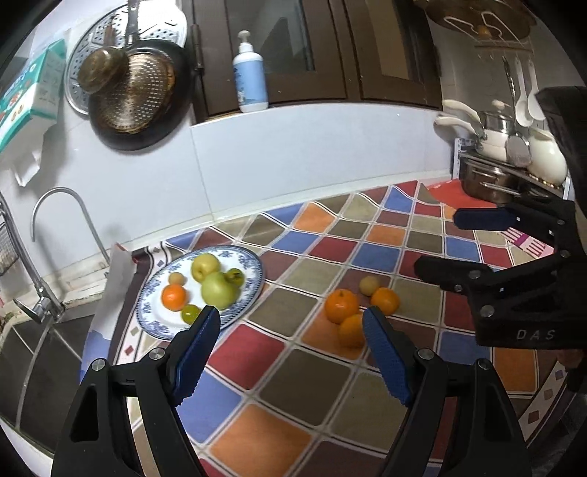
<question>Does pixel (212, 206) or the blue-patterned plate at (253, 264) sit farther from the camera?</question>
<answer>pixel (212, 206)</answer>
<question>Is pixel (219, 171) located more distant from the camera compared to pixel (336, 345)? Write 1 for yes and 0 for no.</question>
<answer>1</answer>
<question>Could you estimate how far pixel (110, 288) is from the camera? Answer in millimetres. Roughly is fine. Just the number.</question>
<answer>303</answer>
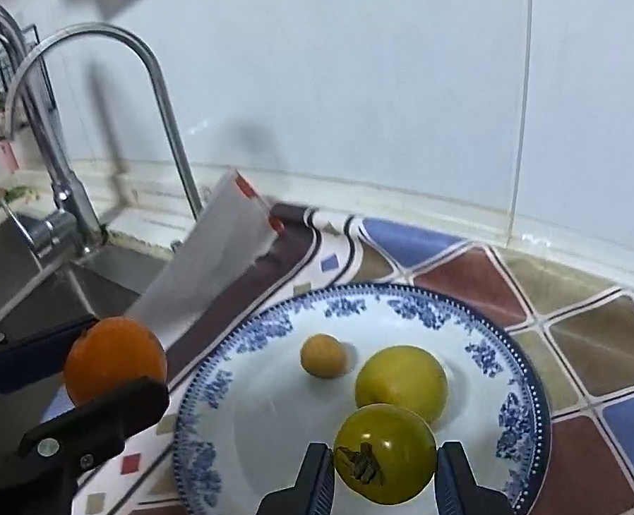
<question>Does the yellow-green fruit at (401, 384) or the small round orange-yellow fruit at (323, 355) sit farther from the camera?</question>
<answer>small round orange-yellow fruit</answer>
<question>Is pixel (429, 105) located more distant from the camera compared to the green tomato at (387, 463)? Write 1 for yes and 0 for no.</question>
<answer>1</answer>
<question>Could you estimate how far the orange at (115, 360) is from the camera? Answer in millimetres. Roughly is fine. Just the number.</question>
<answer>138</answer>
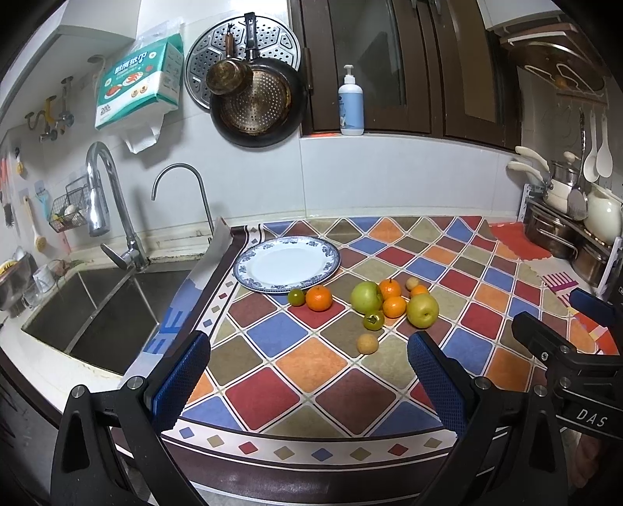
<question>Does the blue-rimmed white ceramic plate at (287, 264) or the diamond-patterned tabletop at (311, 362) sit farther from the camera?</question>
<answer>blue-rimmed white ceramic plate</answer>
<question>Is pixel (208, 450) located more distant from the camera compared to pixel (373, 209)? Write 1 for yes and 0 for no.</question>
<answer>0</answer>
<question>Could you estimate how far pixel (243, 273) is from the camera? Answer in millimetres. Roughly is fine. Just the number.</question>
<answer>470</answer>
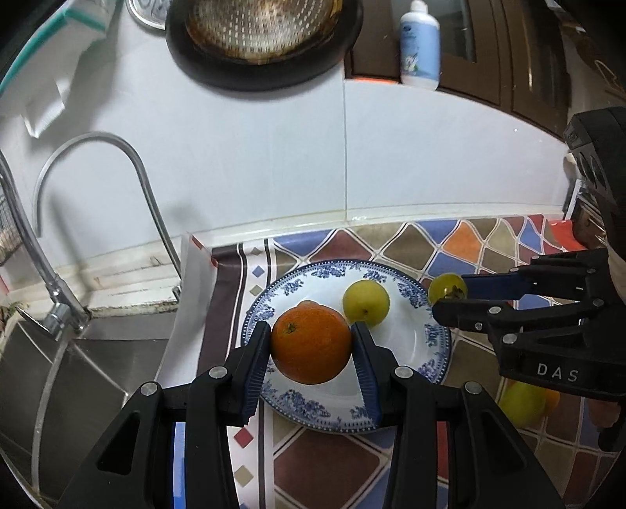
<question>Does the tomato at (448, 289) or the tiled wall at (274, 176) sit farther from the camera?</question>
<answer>tiled wall</answer>
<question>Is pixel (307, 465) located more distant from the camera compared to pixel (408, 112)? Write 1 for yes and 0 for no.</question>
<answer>0</answer>
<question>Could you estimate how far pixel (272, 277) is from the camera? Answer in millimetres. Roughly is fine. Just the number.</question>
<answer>330</answer>
